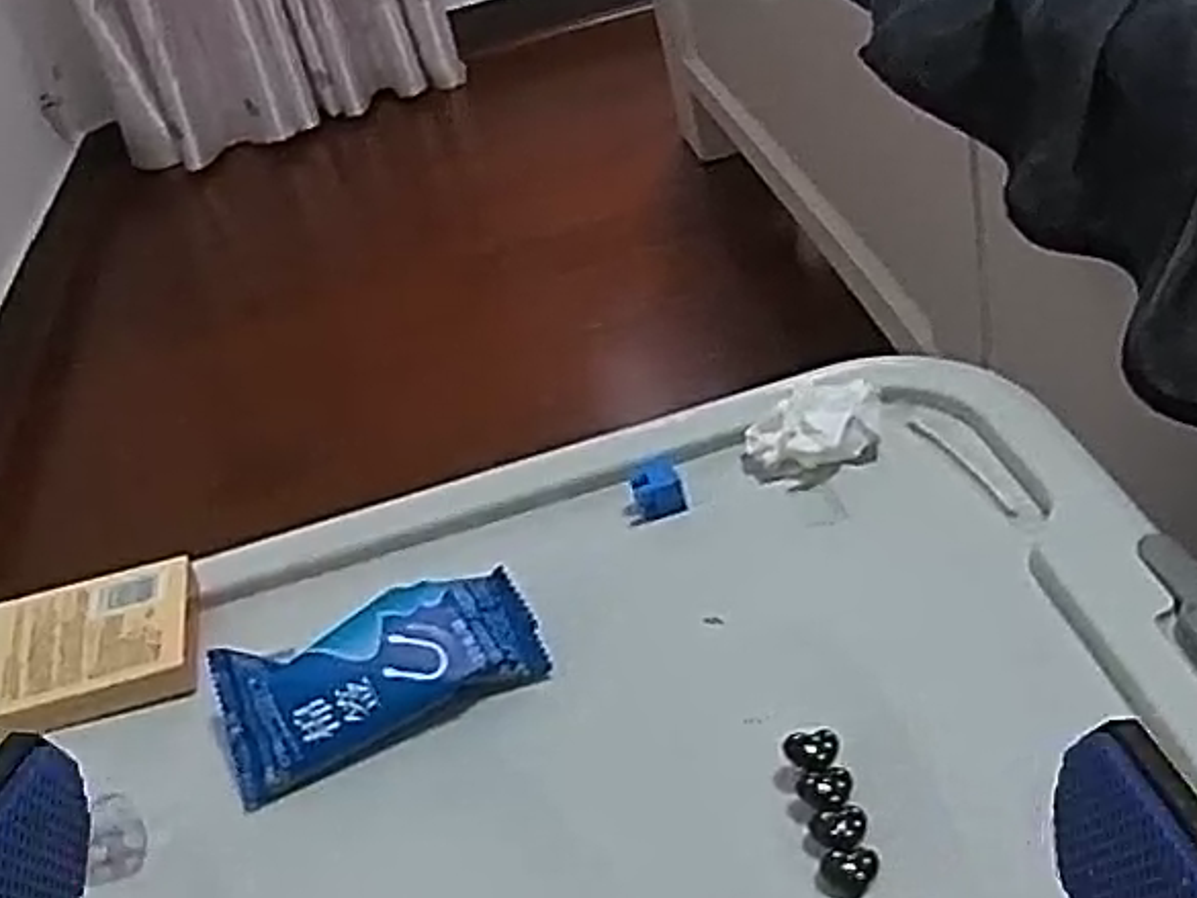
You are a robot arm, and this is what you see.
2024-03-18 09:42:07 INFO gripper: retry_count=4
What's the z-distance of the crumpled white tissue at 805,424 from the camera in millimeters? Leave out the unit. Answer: 499
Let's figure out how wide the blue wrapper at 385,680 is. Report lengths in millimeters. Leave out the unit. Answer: 51
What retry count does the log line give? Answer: 4 retries
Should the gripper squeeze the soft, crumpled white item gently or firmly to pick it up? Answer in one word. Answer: Gently
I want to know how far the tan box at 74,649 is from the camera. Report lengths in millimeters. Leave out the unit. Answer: 488
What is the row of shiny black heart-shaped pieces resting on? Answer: The pale grey tabletop
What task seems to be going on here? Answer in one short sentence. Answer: A gripper seems to be getting ready to pick up or tidy small items on a pale tabletop.
